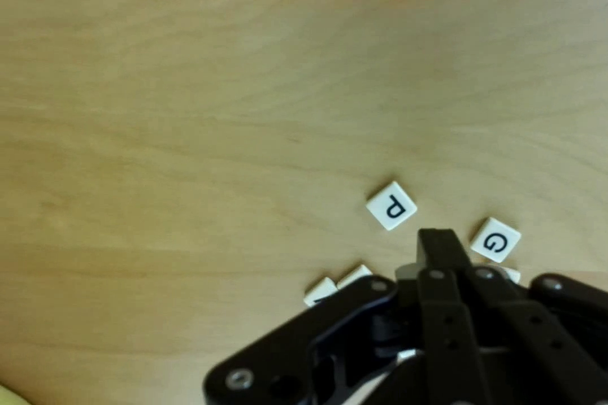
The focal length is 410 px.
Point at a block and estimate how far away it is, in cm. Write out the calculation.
Pixel: (390, 205)
Opposite edges: (379, 192), (403, 221)
Apparent size = √((403 − 379)² + (221 − 192)²) = 38 px
Real size ≈ 1.8 cm
Depth = focal length × real size ÷ apparent size = 410 × 1.8 ÷ 38 = 19.4 cm
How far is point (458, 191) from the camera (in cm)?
20.0
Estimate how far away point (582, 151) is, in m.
0.191
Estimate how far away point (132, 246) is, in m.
0.216
